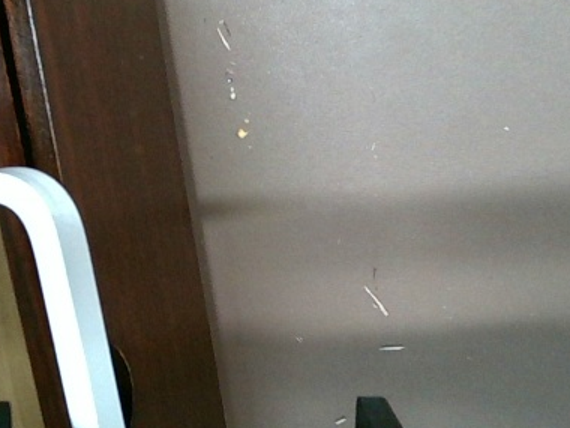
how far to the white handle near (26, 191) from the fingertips About 78 millimeters.
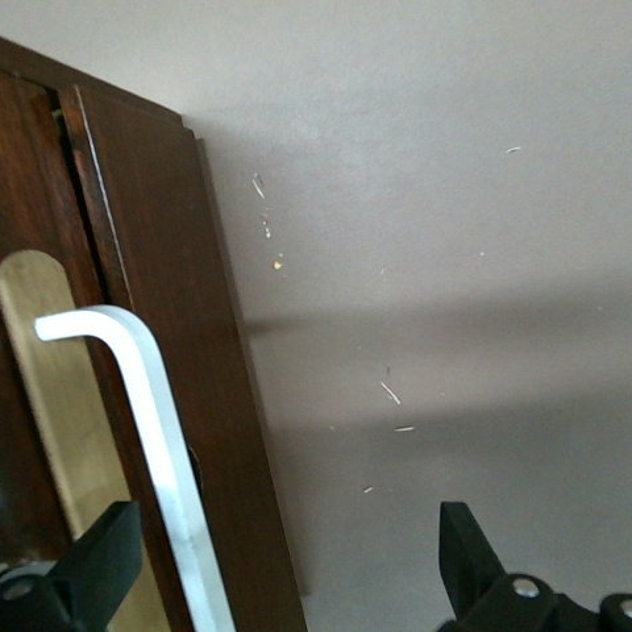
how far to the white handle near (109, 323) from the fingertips About 82 millimeters.
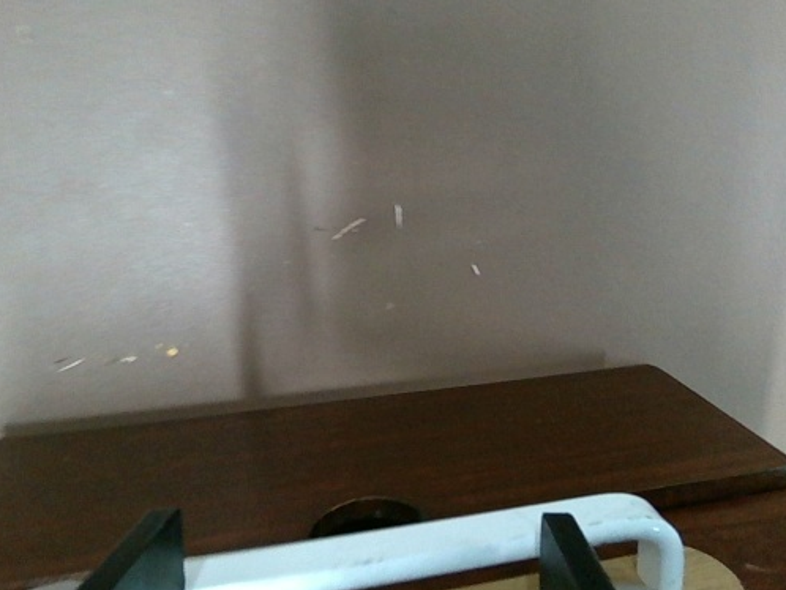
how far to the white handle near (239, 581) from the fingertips About 33 millimeters.
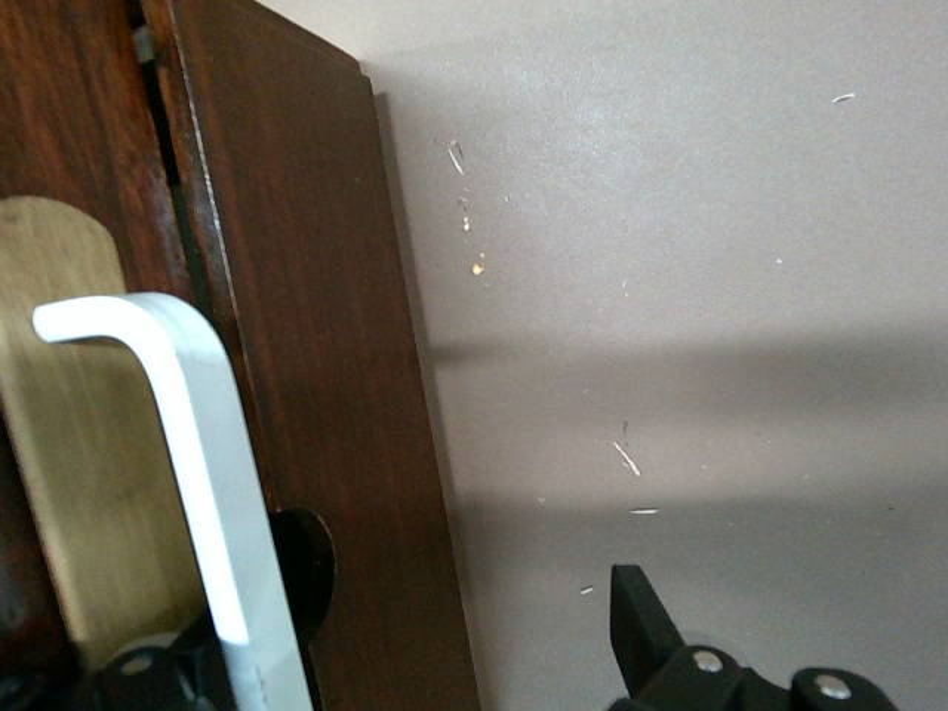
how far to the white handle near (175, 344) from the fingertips About 101 millimeters.
